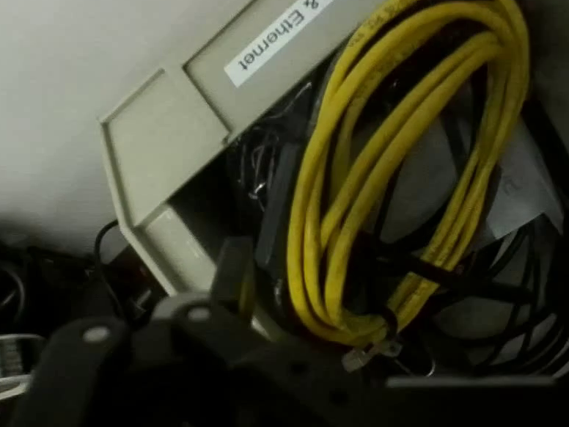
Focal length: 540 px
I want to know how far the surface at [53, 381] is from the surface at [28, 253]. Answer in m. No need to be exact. It comes to 0.27 meters.
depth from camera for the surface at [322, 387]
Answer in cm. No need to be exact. It's 8 centimeters away.
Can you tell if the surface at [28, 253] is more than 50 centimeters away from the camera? No
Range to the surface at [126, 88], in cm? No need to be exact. About 30 centimeters.
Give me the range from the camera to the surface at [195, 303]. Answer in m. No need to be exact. That's 0.11 meters.
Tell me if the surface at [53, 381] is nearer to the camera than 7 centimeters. No
